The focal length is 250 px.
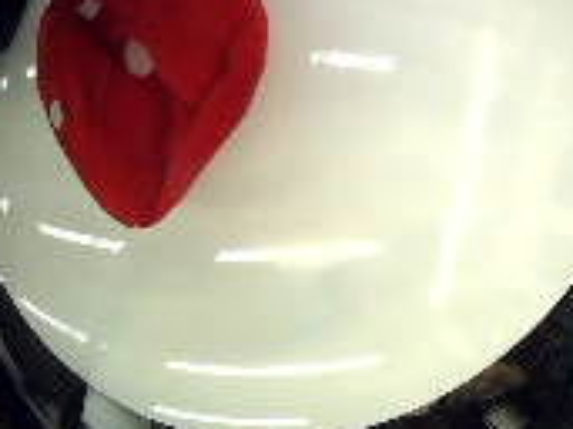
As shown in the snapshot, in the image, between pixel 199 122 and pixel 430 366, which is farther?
pixel 430 366

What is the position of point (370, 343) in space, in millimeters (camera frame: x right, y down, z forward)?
(51, 96, 173)

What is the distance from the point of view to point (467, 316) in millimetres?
167

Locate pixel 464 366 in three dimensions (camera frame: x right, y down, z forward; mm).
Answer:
(153, 168, 198)

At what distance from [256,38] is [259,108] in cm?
4.6

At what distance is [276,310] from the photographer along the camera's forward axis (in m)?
0.160

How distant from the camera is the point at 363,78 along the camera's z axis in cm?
10.5

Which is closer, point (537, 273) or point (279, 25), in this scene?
point (279, 25)

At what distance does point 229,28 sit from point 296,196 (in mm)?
82

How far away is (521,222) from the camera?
0.434ft

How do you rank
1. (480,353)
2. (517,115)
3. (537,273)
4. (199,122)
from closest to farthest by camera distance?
(199,122) → (517,115) → (537,273) → (480,353)

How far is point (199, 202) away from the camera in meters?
0.136

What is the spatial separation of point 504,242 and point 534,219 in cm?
3.5

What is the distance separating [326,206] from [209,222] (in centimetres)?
6.2

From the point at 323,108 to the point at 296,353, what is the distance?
16.0cm

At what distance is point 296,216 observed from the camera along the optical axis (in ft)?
0.443

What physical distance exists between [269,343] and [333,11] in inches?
7.77

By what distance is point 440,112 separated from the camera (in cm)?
10.7

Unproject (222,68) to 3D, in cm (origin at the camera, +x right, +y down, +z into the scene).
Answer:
(-2.3, -4.2, 7.3)

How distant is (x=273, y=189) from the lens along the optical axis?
0.427ft

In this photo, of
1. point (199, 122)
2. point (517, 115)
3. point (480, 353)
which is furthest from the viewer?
point (480, 353)

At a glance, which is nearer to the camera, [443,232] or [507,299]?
[443,232]

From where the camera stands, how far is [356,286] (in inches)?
5.99
